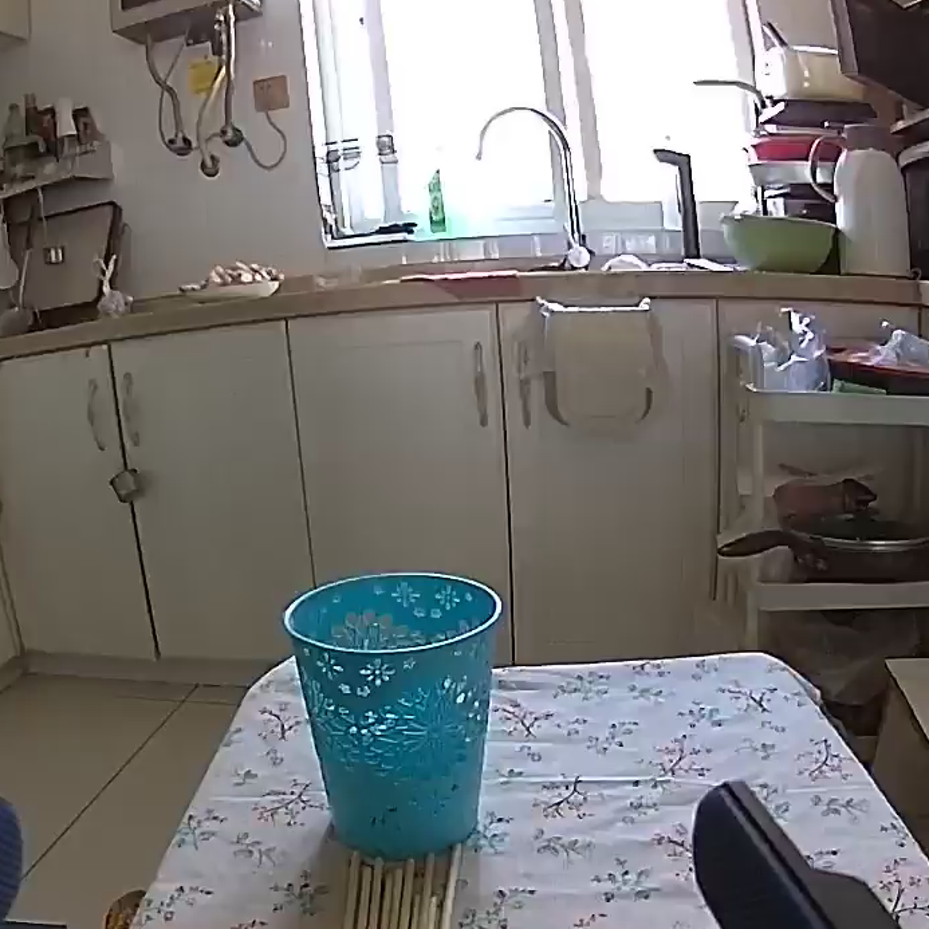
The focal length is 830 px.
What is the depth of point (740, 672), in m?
0.685
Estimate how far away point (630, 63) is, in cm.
158.9
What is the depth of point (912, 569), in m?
1.015
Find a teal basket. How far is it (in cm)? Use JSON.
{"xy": [393, 658], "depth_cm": 45.2}
